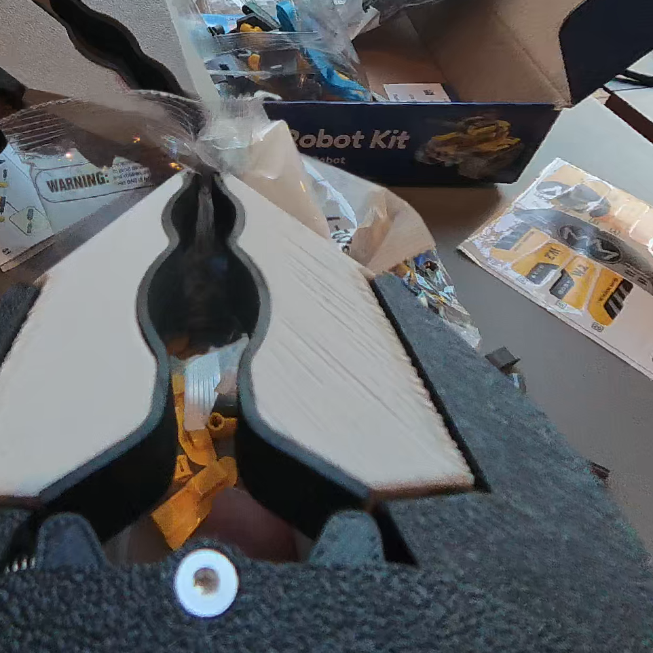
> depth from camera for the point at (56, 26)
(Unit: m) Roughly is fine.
0.14 metres.
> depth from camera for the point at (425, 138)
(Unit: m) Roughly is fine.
0.31 metres.
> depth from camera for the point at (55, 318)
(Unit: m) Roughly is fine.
0.08 metres.
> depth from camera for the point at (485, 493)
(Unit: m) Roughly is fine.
0.07 metres.
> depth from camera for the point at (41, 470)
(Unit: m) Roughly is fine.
0.06 metres.
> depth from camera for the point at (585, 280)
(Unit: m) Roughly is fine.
0.33 metres.
